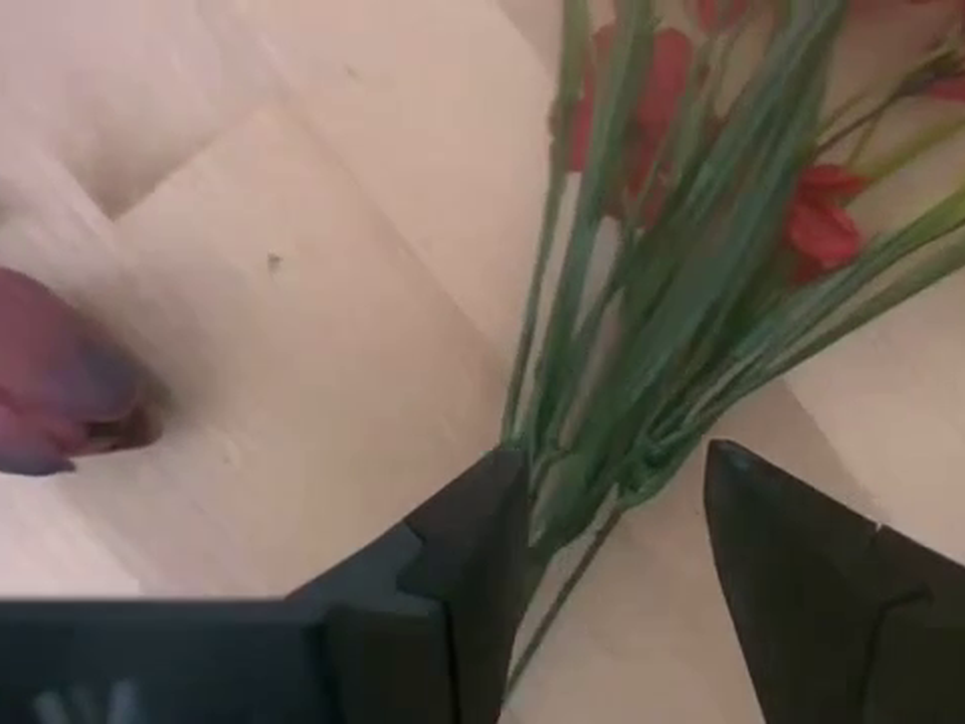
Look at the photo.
Input: Gripper aimed at the dark red tulip @ (27,389), within 4 cm? (Y/N)
Output: N
